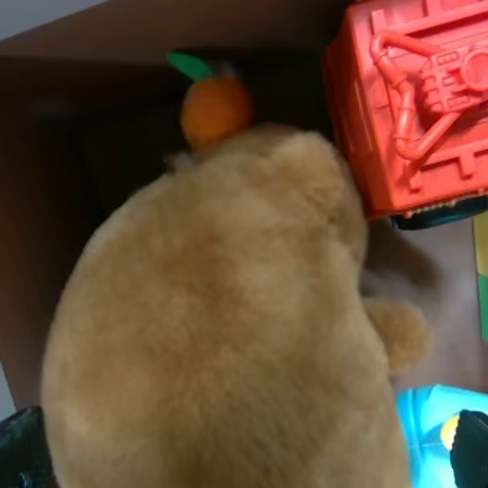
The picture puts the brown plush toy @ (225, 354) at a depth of 9 cm.
